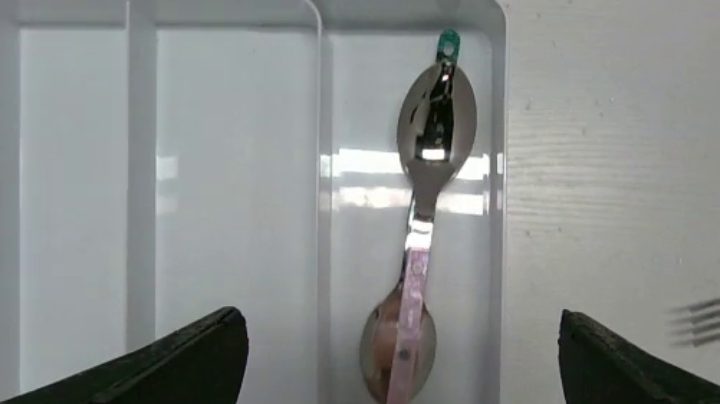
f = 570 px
Question: Are the gripper fingertips closer than 7 centimetres to the spoon located at (436,131)?
A. No
B. Yes
Answer: A.

Question: Which way to the white tray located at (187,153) from the tool tip, left or right?
A. right
B. left
Answer: B.

Question: How much approach distance remains between the fingertips and the white tray?
A. 16.9 centimetres
B. 2.6 centimetres
C. 9.1 centimetres
D. 4.9 centimetres
Answer: A.

